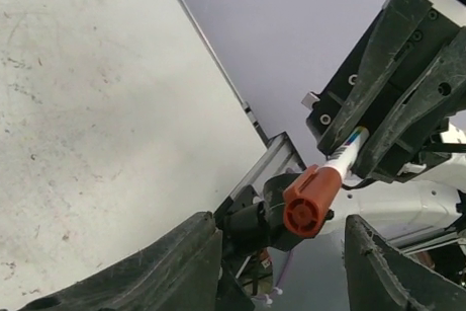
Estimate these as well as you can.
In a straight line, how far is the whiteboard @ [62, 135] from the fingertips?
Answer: Roughly 38 centimeters.
